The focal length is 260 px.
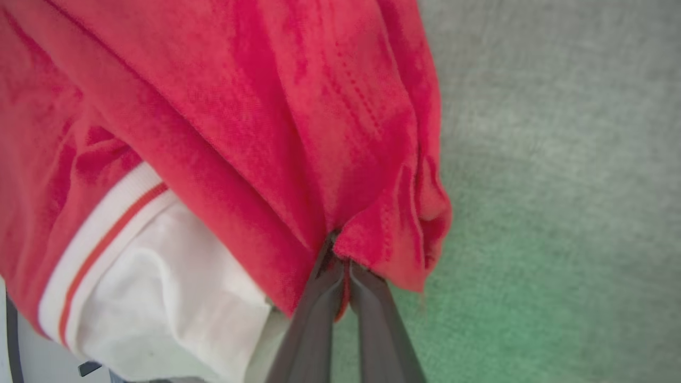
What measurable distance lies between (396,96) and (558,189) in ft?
0.172

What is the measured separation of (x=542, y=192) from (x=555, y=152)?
11 millimetres

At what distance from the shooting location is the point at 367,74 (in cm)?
7.5

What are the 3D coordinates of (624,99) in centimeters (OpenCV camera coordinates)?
(7.5, -2.4, 6.6)

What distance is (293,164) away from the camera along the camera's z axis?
0.088 metres

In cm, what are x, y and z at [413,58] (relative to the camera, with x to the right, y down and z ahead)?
(2.1, -3.7, 7.4)

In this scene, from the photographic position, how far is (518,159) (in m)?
0.074

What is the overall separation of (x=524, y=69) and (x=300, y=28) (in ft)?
0.208

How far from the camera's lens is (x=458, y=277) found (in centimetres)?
8.4

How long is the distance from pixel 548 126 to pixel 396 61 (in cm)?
4.5

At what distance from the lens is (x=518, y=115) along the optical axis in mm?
72

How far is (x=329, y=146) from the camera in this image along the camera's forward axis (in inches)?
3.18

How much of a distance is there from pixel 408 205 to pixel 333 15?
58 millimetres

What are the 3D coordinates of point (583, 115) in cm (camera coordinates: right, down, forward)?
(6.5, -2.0, 6.9)

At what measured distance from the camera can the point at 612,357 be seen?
7.7cm

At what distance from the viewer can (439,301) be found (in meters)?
0.088

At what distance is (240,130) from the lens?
0.285ft

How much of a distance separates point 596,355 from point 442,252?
0.187ft
